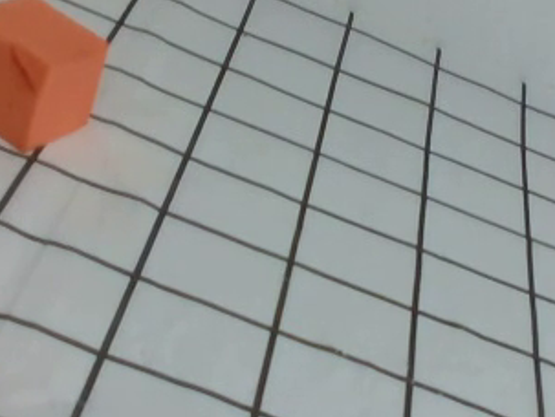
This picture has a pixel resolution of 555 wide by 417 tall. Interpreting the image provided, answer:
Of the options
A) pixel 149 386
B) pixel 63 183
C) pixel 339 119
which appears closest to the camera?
pixel 149 386

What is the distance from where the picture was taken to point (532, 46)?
475 mm

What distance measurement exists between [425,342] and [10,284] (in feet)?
0.40

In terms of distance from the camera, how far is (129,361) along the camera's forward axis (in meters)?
0.28

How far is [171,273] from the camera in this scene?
0.31 m

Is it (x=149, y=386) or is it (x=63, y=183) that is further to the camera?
(x=63, y=183)

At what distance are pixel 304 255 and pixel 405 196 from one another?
61 mm

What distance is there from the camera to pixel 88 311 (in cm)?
28.7

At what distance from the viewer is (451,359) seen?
327mm

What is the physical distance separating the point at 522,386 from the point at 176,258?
110 mm

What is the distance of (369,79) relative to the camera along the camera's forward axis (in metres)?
0.44

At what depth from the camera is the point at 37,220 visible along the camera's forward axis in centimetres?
30.6

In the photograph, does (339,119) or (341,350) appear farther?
(339,119)

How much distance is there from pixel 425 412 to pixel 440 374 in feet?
0.06

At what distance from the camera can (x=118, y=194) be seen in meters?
0.33

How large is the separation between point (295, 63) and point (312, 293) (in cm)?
12.8

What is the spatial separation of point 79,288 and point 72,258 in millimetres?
11

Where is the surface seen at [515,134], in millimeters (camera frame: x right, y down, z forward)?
(95, -29, 447)

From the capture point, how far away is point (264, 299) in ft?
1.04

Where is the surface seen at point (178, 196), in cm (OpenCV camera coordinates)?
(-3.0, -0.4, 33.7)

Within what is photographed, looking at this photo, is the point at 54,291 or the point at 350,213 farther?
the point at 350,213

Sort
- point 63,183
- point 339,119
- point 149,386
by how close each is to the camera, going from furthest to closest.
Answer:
point 339,119 > point 63,183 > point 149,386

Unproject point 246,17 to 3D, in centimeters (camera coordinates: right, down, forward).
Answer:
(-1.2, -7.4, 43.9)
